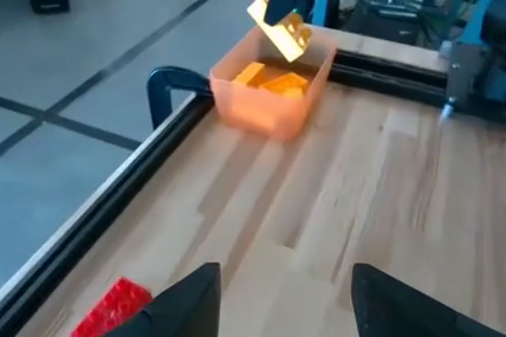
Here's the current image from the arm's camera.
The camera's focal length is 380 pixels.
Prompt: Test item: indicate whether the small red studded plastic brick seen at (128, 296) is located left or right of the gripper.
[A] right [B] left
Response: [B]

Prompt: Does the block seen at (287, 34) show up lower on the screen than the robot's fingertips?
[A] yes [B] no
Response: [B]

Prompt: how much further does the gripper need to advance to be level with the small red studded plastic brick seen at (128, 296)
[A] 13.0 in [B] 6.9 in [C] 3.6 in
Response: [B]

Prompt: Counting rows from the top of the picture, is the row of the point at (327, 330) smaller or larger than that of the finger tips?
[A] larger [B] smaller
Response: [A]

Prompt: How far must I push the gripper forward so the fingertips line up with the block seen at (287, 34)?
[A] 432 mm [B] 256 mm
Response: [A]

